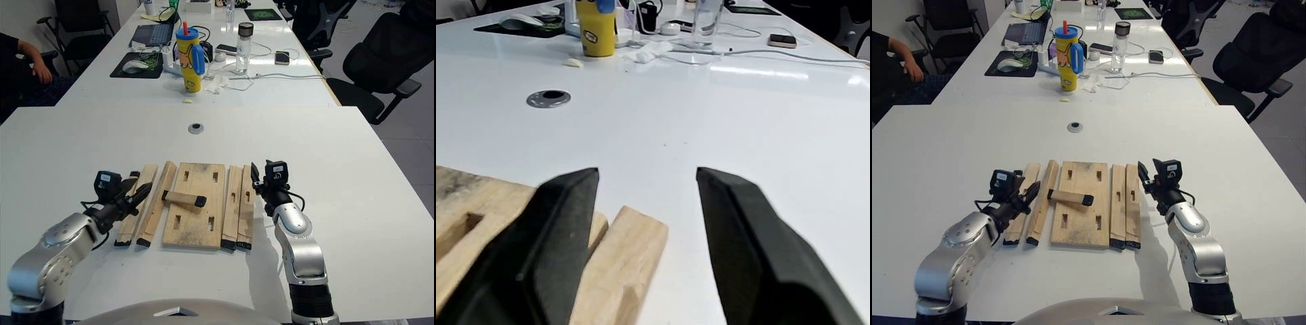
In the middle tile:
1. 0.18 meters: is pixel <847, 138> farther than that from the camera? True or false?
true
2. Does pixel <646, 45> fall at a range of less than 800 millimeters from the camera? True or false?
true
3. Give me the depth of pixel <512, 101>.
34.4 centimeters
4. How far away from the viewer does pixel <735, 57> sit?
58.6 centimeters
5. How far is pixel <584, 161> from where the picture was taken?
24.5 centimeters
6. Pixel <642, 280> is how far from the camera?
12.8 centimeters
